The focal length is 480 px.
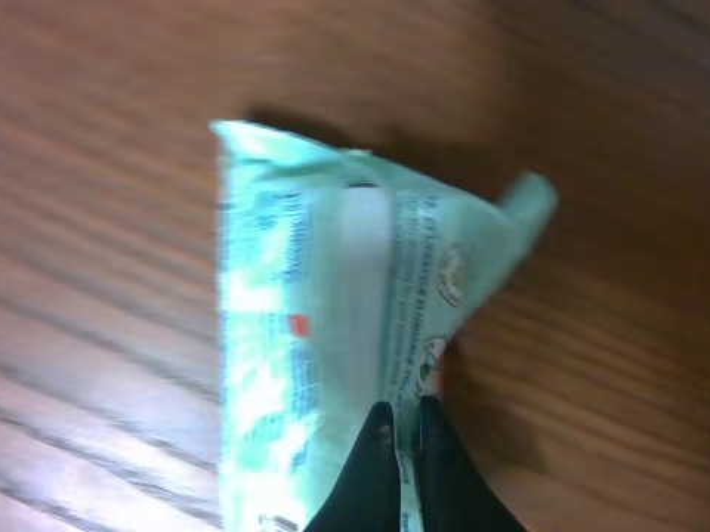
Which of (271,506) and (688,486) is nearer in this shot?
(271,506)

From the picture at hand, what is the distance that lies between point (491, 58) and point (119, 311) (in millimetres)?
124

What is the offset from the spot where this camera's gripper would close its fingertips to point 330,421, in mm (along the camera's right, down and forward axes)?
(-13, 4, 24)

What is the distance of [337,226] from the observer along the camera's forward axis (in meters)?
0.118

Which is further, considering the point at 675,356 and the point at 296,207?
the point at 675,356

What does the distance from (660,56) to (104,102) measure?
158 millimetres

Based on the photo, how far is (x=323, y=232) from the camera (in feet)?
0.389

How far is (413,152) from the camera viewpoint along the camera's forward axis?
0.134m

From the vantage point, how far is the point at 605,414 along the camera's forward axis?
5.72 inches

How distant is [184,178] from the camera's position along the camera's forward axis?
0.130 m

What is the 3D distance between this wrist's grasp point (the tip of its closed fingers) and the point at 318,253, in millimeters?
47

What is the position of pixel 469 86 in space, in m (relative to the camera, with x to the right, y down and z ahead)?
(0.033, -0.051, 0.134)

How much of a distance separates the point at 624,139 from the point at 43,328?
17.2 centimetres

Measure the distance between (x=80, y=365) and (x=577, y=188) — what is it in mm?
148

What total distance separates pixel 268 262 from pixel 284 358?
2.4 centimetres

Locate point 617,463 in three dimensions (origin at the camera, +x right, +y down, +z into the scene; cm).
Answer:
(8.4, 6.3, 14.7)

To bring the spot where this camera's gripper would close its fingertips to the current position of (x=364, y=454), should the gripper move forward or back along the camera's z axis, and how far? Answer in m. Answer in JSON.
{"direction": "back", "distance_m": 0.023}

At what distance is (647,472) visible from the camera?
14.8 cm

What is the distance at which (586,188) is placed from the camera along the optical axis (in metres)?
0.139

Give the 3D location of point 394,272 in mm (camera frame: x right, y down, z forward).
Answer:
(10, 2, 119)

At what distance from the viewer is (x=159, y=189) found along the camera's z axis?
5.11 inches

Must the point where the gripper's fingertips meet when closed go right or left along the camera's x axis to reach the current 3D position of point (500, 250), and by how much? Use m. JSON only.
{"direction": "right", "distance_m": 0.034}

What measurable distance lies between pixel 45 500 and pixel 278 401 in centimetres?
7.1

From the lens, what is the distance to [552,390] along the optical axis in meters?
0.143
